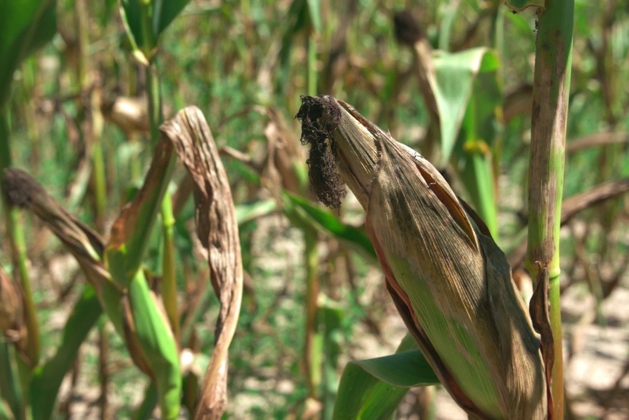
Question: Out of the green leaf at (482, 142) and the green corn husk at (441, 280), which is closer in? Answer in a sentence.
Answer: The green corn husk is in front.

Question: Of the two, the brown leaf at (220, 268) and the green stem at (314, 289), which is closest to the camera? Tell me briefly.
Answer: The brown leaf, it seems.

Question: Measure the straight-line distance from the green stem at (314, 289) to the green leaf at (482, 142). Use cm. Tell me briefly.
Answer: Around 33.3 cm.

